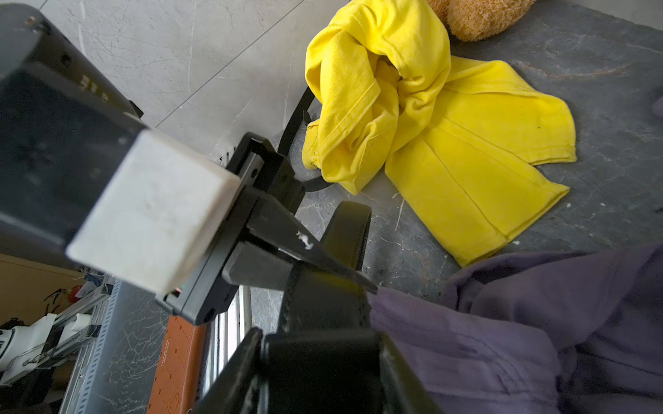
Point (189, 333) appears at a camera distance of 42.8 cm.
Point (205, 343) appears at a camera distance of 43.5 cm.
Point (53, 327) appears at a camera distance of 73.3 cm.
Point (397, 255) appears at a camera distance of 33.8 cm.
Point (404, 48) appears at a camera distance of 33.8 cm.
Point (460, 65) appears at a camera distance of 41.6 cm.
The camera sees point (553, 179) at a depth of 28.8 cm.
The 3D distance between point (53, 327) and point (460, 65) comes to 128.8 cm.
